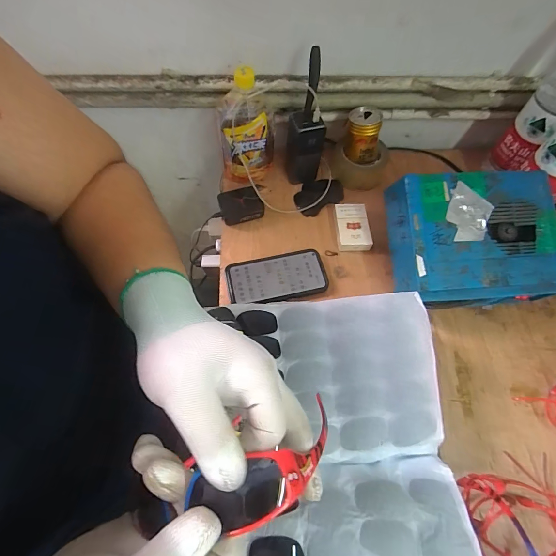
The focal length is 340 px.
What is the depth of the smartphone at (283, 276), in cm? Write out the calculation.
Edges: (227, 288), (324, 269)
Actual span across the line of sight: about 16.8 cm
Apparent span = sqrt((324 - 227)^2 + (288 - 269)^2) = 99 px
Depth = focal length * actual span / apparent span = 340 * 16.8 / 99 = 57.7 cm
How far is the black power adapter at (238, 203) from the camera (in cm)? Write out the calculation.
Edges: (220, 214), (264, 203)
Actual span across the line of sight: about 8.2 cm
Apparent span = sqrt((264 - 220)^2 + (214 - 203)^2) = 45 px
Depth = focal length * actual span / apparent span = 340 * 8.2 / 45 = 62.0 cm
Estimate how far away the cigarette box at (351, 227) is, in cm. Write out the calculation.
Edges: (353, 203), (353, 251)
Actual span across the line of sight: about 8.7 cm
Apparent span = 251 - 203 = 48 px
Depth = focal length * actual span / apparent span = 340 * 8.7 / 48 = 61.6 cm
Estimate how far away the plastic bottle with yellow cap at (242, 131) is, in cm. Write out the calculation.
Edges: (241, 66), (256, 182)
Actual span across the line of sight: about 20.5 cm
Apparent span = sqrt((256 - 241)^2 + (182 - 66)^2) = 117 px
Depth = focal length * actual span / apparent span = 340 * 20.5 / 117 = 59.6 cm
